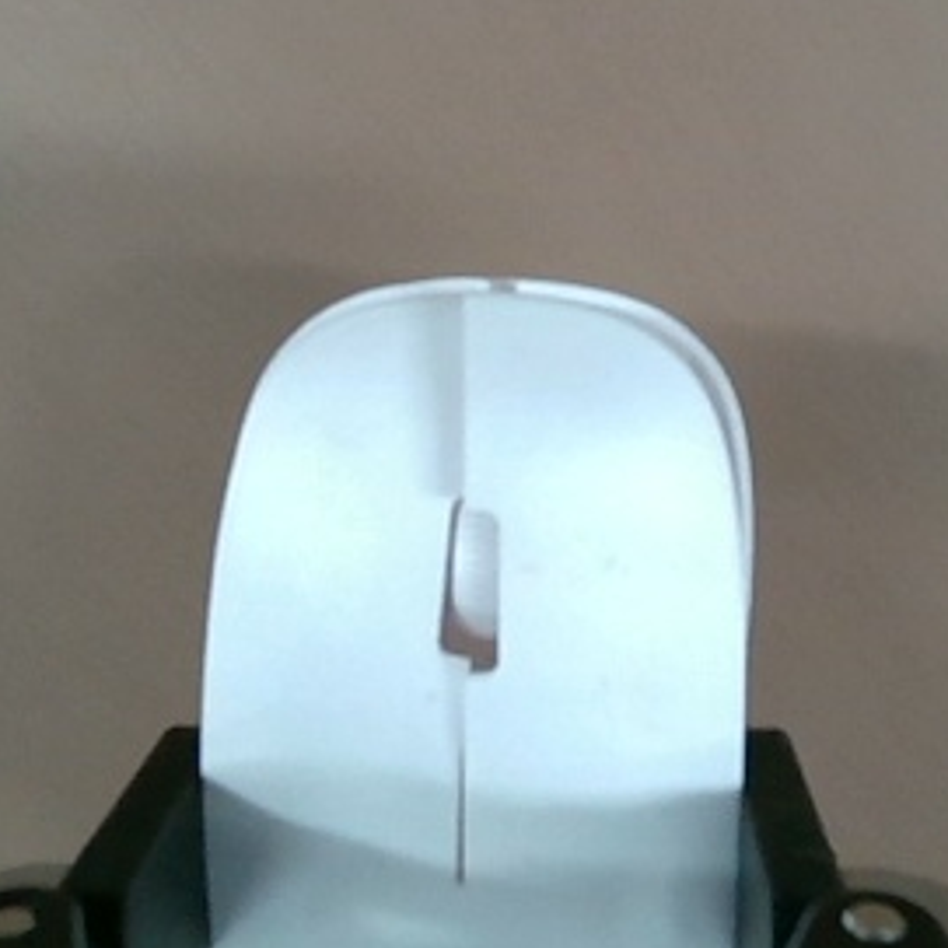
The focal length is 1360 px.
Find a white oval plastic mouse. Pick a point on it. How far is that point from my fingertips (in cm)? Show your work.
Where the fingertips would meet: at (475, 846), depth ≈ 16.4 cm
White oval plastic mouse: at (484, 547), depth ≈ 13.2 cm
Ahead = object depth - fingertip depth = 13.2 - 16.4 = -3.2 cm
Right of the fingertips ≈ 0.3 cm
Down from the fingertips ≈ -4.1 cm
Straight-line distance = sqrt(ahead^2 + right^2 + down^2) = sqrt((-3.2)^2 + 0.3^2 + (-4.1)^2) = 5.2 cm
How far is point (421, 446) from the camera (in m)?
0.13
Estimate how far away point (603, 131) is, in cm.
20.4
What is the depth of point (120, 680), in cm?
21.7
